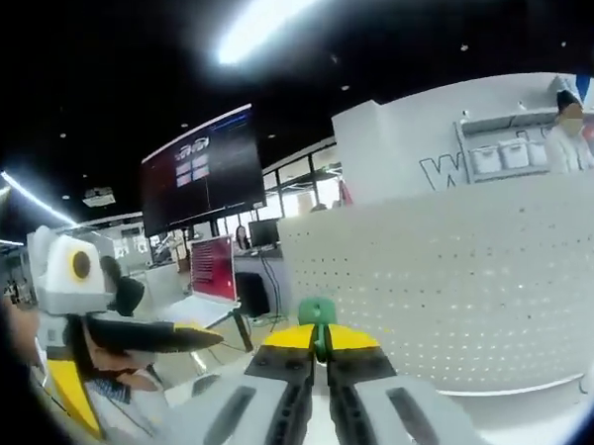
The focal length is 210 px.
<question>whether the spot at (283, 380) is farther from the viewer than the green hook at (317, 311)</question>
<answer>no</answer>
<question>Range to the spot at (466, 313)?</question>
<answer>roughly 0.20 m</answer>
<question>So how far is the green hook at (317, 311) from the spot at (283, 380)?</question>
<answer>roughly 0.07 m</answer>
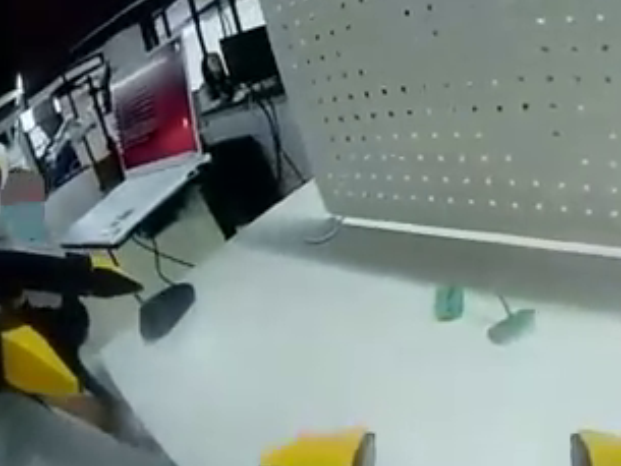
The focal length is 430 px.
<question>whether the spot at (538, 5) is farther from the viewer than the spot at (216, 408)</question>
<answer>no</answer>
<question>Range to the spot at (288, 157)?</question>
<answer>roughly 2.75 m</answer>
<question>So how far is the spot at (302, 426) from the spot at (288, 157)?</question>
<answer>roughly 2.50 m</answer>
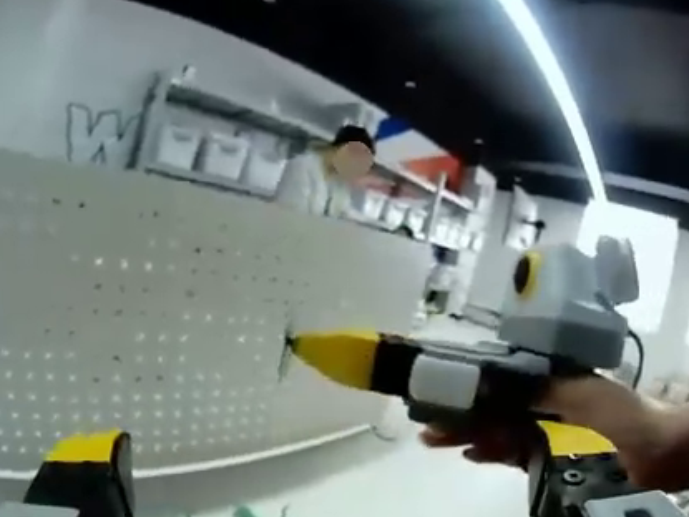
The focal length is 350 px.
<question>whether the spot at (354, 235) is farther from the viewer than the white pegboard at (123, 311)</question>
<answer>yes</answer>
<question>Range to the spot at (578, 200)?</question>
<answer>roughly 4.72 m</answer>
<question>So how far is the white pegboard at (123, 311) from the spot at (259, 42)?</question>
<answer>roughly 3.14 m</answer>
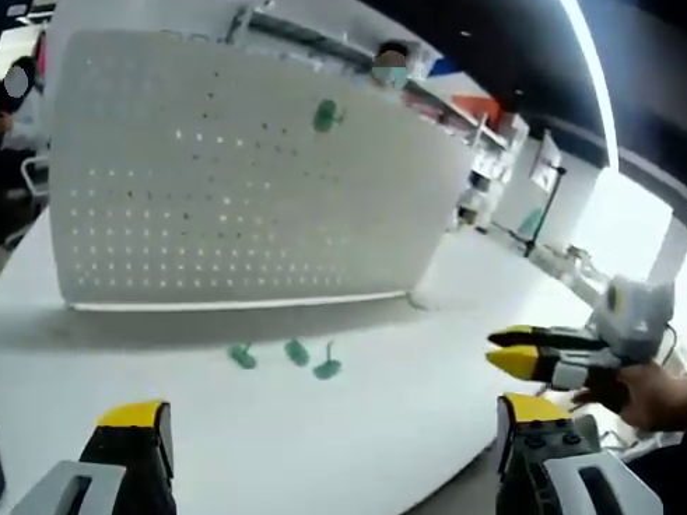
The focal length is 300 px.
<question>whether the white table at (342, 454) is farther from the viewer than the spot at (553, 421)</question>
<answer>yes</answer>
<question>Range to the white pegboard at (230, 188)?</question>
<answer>roughly 0.36 m</answer>
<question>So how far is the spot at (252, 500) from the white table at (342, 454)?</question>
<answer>roughly 0.12 m</answer>
